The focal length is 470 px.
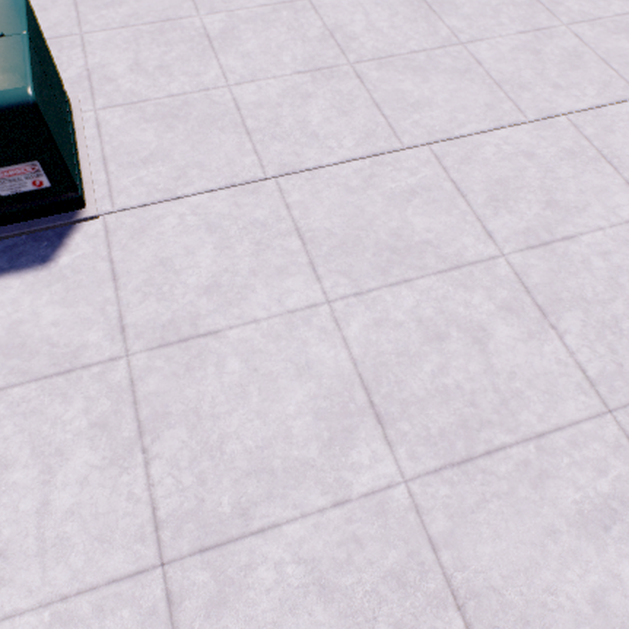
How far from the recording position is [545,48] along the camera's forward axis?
5011mm

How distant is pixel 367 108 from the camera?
4334 mm

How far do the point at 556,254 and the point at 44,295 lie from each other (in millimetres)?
3773

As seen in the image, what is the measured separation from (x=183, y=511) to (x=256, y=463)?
0.48 m

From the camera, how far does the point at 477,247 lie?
12.1ft

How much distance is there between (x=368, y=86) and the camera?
4.49m

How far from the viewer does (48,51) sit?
138 inches

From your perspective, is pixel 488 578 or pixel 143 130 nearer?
pixel 488 578

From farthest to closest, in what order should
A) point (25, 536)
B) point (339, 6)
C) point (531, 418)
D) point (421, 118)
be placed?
point (339, 6)
point (421, 118)
point (531, 418)
point (25, 536)

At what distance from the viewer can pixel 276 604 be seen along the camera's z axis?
2.42 meters

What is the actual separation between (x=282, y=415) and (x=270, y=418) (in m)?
0.07

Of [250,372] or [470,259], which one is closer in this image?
[250,372]

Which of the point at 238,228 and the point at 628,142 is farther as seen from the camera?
the point at 628,142

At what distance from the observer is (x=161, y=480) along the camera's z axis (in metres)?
2.63

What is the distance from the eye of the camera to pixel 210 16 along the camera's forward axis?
487 centimetres

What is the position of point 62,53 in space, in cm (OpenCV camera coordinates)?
(-254, -262, 439)

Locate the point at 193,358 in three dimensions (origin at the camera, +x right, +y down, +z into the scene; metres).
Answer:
(-0.80, 0.28, 3.01)

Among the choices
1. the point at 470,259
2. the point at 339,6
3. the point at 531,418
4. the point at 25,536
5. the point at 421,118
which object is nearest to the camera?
the point at 25,536

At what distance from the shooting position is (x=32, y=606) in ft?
7.49

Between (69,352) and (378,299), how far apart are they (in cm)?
213

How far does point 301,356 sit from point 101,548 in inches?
62.0

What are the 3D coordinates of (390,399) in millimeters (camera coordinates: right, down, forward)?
(463, 529, 3015)

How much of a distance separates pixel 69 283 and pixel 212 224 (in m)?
1.13
